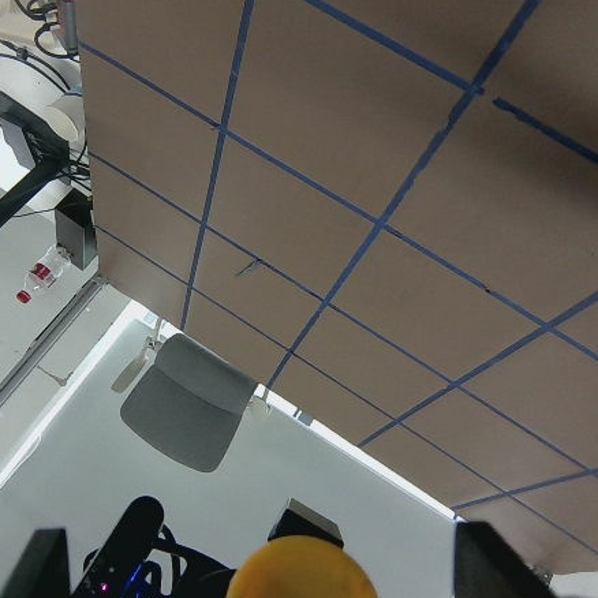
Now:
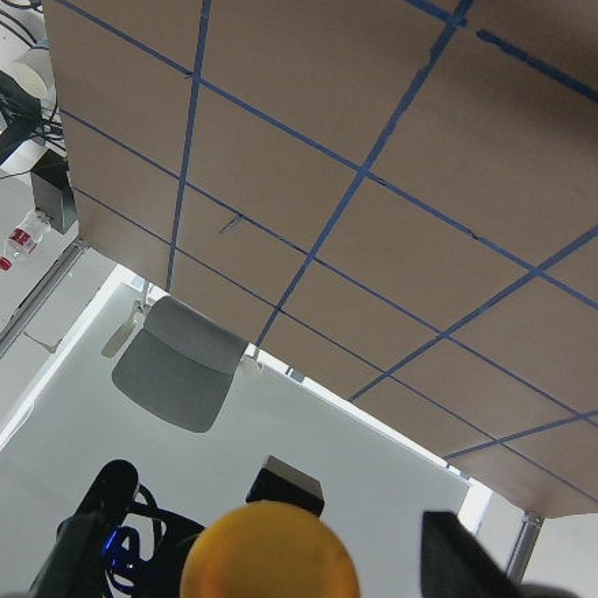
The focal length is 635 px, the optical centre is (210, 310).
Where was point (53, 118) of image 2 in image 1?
[81, 159]
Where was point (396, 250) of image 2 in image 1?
[410, 300]
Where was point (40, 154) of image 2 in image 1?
[65, 193]
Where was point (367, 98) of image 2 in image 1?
[387, 156]
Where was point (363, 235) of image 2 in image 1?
[378, 284]
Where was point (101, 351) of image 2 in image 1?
[111, 386]
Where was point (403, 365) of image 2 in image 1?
[413, 413]
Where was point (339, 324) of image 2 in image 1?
[351, 369]
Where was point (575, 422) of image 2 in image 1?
[585, 477]
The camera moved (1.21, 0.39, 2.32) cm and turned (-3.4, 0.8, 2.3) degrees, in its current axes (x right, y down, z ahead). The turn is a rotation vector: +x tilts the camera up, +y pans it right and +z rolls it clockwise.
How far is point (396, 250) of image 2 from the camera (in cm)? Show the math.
Match in image 1: (410, 300)
Lens distortion: small
Without the rotation = (410, 300) rotated by (3.4, -0.8, -2.3) degrees = (400, 255)
Disparity in y = 255 - 250 = 5 px, too small to triangulate
Estimated depth ≈ 87.6 cm
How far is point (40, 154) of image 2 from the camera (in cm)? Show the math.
Match in image 1: (65, 193)
Lens distortion: small
Without the rotation = (65, 193) rotated by (3.4, -0.8, -2.3) degrees = (48, 159)
Disparity in x = 48 - 40 = 8 px, too small to triangulate
Estimated depth ≈ 136.5 cm
